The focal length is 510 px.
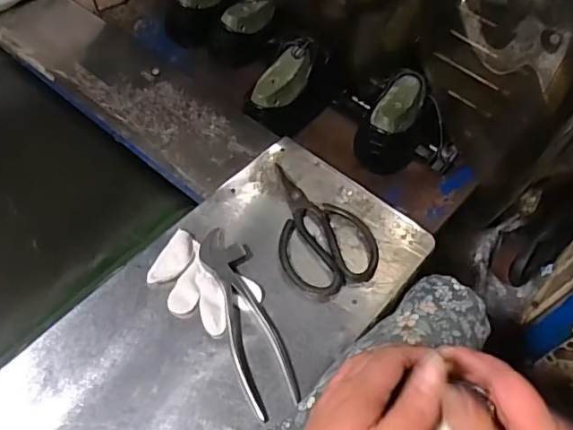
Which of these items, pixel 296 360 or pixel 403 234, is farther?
pixel 403 234

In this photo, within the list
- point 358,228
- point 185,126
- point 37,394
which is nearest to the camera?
point 37,394

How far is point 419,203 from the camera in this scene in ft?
2.203

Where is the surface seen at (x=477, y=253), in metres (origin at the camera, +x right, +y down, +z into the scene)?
(0.377, 0.077, 1.013)

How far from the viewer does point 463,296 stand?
0.505m

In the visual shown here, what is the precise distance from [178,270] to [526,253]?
2.381 feet

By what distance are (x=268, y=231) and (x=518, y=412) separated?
31.5 cm

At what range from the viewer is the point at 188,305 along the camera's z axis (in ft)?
1.667

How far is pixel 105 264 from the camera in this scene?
54.7 centimetres

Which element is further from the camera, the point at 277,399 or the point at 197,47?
the point at 197,47

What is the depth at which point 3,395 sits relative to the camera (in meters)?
0.447

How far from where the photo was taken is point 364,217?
22.49 inches

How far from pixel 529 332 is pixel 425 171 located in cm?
42.5

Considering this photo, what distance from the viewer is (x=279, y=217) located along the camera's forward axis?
563 mm

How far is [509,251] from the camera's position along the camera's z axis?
997 millimetres

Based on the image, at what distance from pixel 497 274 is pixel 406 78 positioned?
51.0 cm

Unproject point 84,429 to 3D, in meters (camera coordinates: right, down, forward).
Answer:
(-0.176, 0.187, 0.447)

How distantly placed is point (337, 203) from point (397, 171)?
159 mm

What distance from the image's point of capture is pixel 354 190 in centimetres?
58.3

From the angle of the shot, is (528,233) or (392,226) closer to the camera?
(392,226)

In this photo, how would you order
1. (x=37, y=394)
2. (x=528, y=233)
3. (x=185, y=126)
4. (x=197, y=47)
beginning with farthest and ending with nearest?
(x=528, y=233)
(x=197, y=47)
(x=185, y=126)
(x=37, y=394)

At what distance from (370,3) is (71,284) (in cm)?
63.0

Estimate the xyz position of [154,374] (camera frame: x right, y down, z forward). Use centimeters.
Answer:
(-12.2, 14.7, 47.5)
